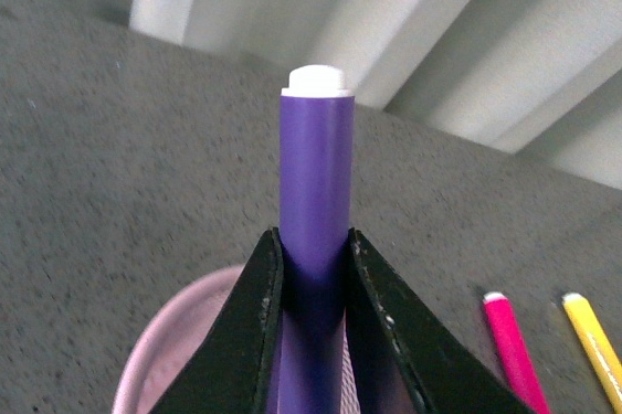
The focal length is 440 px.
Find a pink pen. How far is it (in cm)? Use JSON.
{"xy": [513, 350], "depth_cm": 26.8}
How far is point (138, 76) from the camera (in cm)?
31.7
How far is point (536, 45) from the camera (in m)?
0.351
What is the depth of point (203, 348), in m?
0.064
